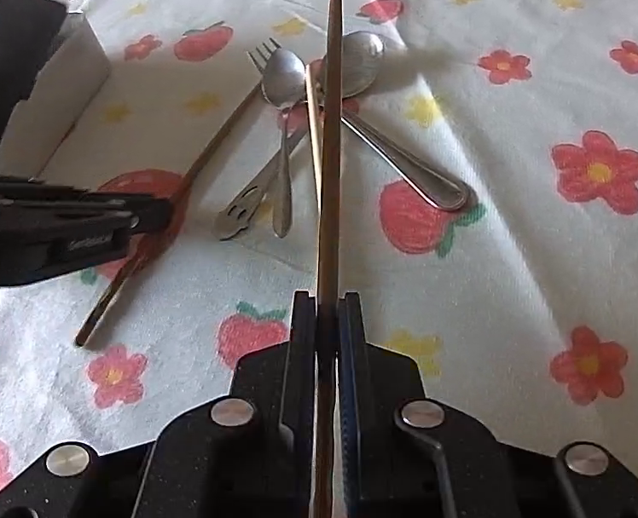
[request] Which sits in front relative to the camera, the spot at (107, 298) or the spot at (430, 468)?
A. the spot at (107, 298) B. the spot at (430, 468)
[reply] B
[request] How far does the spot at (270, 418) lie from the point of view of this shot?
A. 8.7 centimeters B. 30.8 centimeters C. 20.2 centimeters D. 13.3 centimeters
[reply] A
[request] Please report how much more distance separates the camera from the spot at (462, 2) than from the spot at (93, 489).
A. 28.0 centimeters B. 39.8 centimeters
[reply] A
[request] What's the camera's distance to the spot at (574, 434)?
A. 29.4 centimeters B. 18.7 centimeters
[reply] B
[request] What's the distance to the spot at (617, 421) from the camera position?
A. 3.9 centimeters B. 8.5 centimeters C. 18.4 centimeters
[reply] C
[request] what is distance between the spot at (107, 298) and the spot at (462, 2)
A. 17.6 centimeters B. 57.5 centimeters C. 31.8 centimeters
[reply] C
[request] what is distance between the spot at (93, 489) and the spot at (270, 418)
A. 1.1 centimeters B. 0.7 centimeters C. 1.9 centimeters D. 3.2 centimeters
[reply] D
